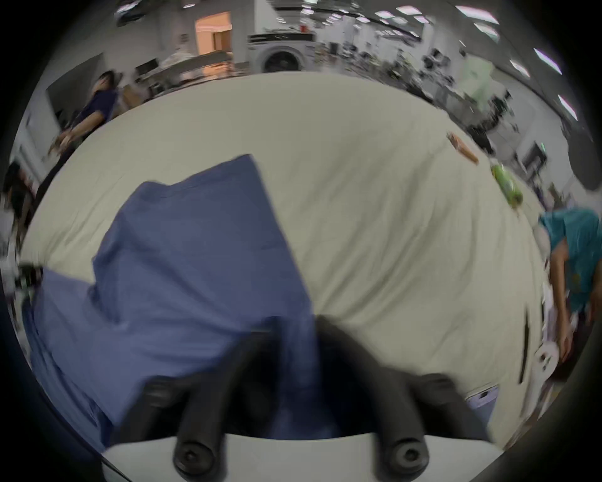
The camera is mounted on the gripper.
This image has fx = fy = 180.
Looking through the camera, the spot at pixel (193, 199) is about 200 mm away.
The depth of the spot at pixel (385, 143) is 215 mm.
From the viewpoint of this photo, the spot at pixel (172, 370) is 135 mm away.
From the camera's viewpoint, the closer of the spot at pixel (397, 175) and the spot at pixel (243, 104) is the spot at pixel (397, 175).
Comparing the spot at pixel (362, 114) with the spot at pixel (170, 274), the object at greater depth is the spot at pixel (362, 114).
